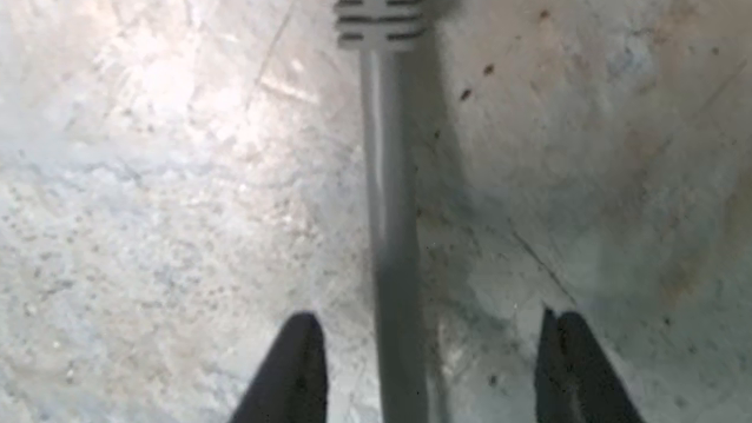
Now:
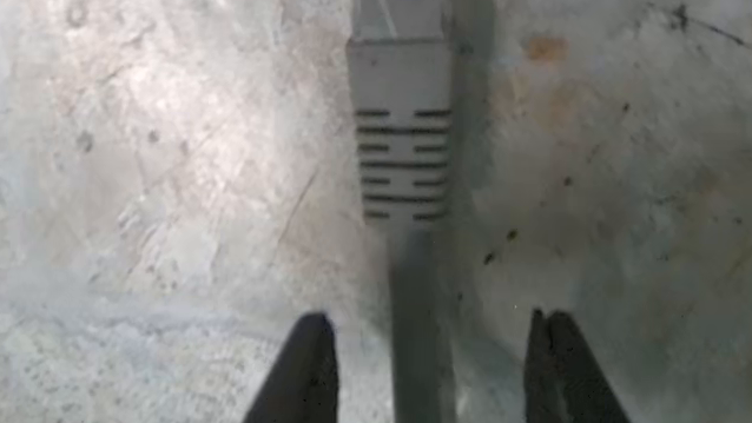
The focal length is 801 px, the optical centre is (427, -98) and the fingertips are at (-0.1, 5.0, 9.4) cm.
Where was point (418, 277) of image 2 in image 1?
[393, 103]
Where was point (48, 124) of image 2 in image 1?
out of view
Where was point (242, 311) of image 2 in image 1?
[219, 154]
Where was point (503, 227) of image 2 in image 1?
[480, 63]
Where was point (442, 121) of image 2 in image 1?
out of view
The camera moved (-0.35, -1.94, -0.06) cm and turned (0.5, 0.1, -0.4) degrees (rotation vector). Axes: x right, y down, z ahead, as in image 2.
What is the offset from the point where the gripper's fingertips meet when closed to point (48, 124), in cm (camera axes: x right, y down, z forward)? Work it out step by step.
In image 1: out of view, so can't triangulate
Depth: about 10.7 cm
Right of the camera: about -5.1 cm
Down from the camera: about 2.8 cm
Offset = (right, down, depth) - fingertips = (-5.1, 2.8, 10.7) - (-0.1, 5.0, 9.4) = (-5.0, -2.2, 1.3) cm
Is that point where the fingertips would close? no
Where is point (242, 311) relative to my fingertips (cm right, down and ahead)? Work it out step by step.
In image 1: (219, 154)
Lens distortion: small
Corrected for the turn = (219, 154) rotated by (-0.5, -0.1, 0.4) degrees = (215, 160)
Disparity in y = 160 - 311 = -151 px
Pixels from centre = 160 - (-98) = 258 px
Depth = (focal length * move down - pixels from centre * move ahead) / disparity = (801 * (-1.94) - 258 * (-0.06)) / (-151) = (-1553.94 - (-15.48)) / (-151) = -1538.46 / (-151) = 10.2 cm
Right of the camera: about -2.4 cm
Down from the camera: about 4.9 cm
Offset = (right, down, depth) - fingertips = (-2.4, 4.9, 10.2) - (-0.1, 5.0, 9.4) = (-2.3, -0.1, 0.8) cm
Is that point where the fingertips would close? maybe
